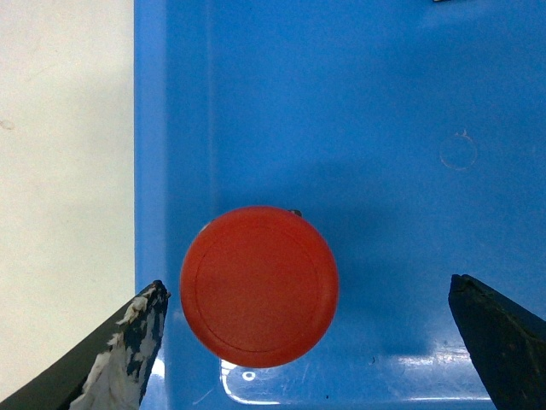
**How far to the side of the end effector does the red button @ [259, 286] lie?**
Should be 0.5 in left.

